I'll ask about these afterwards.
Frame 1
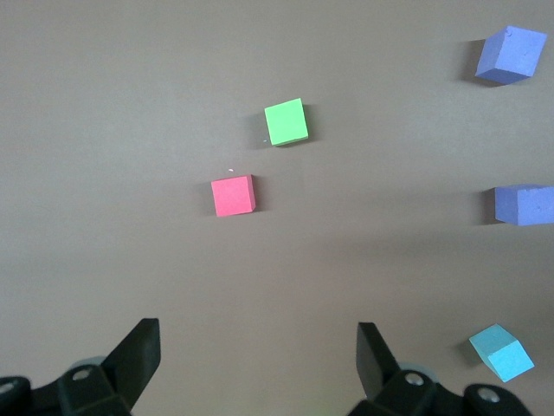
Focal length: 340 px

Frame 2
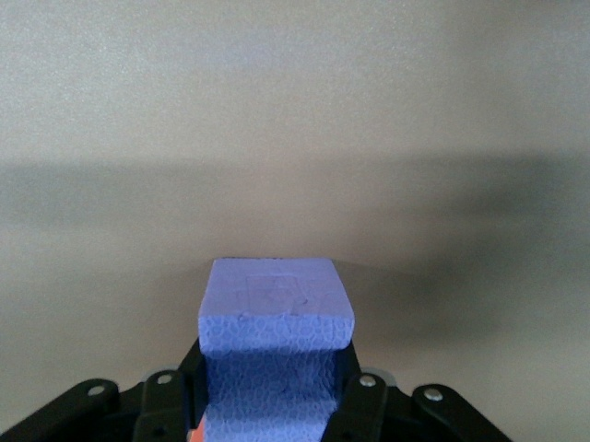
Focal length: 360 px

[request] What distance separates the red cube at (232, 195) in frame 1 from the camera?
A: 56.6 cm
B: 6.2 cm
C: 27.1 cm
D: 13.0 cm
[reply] A
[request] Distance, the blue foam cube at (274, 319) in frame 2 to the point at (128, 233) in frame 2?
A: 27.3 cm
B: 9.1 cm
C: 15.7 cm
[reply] B
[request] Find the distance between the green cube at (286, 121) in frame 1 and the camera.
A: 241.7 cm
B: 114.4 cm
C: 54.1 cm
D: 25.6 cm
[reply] C
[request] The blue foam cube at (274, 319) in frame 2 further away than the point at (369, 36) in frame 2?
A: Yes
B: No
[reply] B
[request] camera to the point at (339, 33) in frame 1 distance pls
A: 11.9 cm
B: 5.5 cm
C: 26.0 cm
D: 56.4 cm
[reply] D
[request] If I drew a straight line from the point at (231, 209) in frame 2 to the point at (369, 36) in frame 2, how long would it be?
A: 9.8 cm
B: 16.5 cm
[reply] A
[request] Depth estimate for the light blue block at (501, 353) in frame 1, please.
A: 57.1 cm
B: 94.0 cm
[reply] A
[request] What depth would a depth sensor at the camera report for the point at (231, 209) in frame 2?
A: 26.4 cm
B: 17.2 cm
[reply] B
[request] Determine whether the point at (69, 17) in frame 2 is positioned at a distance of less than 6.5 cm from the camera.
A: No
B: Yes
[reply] A
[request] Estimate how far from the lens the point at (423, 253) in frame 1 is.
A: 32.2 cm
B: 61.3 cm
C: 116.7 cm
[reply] B
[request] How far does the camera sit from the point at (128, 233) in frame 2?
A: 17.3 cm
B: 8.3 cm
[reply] A
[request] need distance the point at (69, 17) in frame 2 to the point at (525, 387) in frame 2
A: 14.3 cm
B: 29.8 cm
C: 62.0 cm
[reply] B
